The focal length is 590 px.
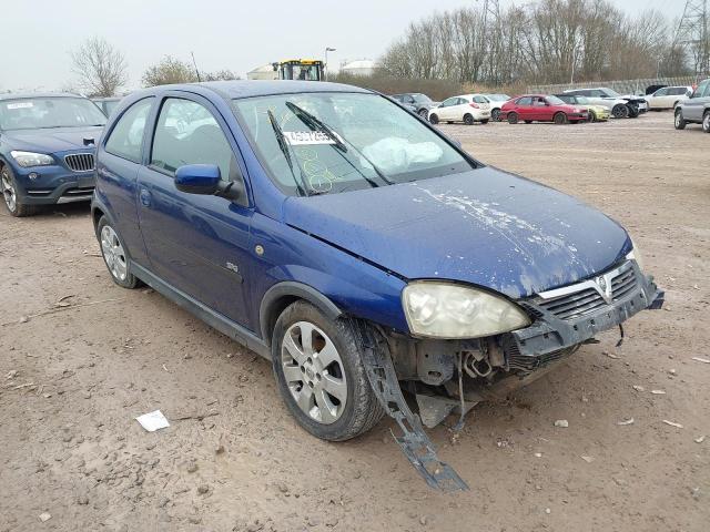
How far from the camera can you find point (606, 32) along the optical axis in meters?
66.8

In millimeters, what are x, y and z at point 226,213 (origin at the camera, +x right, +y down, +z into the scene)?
(-715, -294, 3291)

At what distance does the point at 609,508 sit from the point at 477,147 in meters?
15.7

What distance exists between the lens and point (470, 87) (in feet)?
207

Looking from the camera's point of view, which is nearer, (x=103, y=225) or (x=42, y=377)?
(x=42, y=377)

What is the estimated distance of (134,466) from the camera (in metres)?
2.89

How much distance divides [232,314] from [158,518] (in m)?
1.26

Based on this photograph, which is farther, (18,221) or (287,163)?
(18,221)

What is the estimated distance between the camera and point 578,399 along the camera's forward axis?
3.34 meters

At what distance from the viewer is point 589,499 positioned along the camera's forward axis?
8.51 ft

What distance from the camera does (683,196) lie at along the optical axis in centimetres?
859

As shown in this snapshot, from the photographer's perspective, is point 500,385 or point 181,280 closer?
point 500,385

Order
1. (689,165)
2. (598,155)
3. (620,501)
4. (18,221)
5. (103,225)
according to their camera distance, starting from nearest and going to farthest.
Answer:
(620,501)
(103,225)
(18,221)
(689,165)
(598,155)

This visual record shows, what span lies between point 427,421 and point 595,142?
643 inches

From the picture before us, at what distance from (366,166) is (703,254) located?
162 inches

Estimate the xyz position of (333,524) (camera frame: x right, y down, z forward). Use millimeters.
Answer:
(-92, 1097, 2498)

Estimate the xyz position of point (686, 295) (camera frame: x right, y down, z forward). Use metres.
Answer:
(2.66, 0.24, 4.73)

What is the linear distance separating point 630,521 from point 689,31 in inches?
3075

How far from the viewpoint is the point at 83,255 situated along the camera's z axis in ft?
21.2

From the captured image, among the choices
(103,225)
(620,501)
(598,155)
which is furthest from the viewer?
(598,155)

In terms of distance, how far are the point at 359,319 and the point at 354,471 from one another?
2.42ft

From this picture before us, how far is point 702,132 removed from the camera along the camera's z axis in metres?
18.4

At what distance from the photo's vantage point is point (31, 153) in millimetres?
7961
